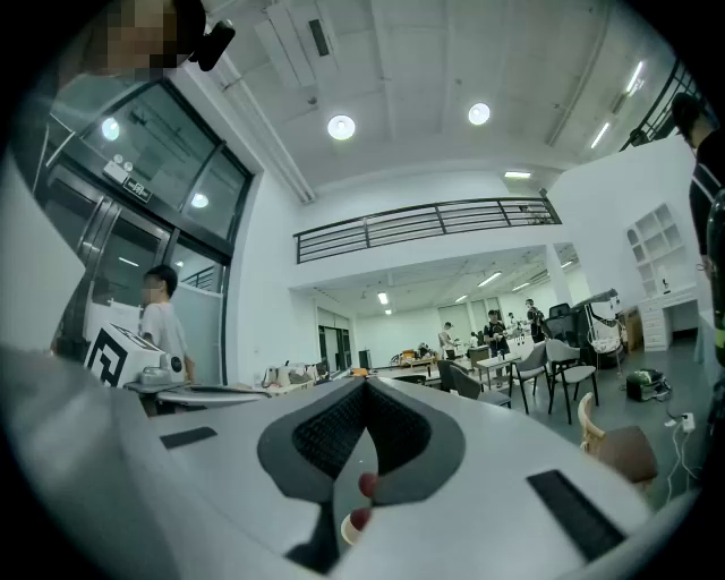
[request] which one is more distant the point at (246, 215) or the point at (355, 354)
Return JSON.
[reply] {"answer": "point at (355, 354)"}
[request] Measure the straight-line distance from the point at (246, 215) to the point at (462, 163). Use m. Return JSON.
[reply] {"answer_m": 5.30}
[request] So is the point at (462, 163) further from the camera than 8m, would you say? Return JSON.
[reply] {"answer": false}
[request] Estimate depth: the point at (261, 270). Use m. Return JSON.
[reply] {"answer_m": 2.68}
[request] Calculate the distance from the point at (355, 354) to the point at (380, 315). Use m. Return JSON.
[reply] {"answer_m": 2.01}
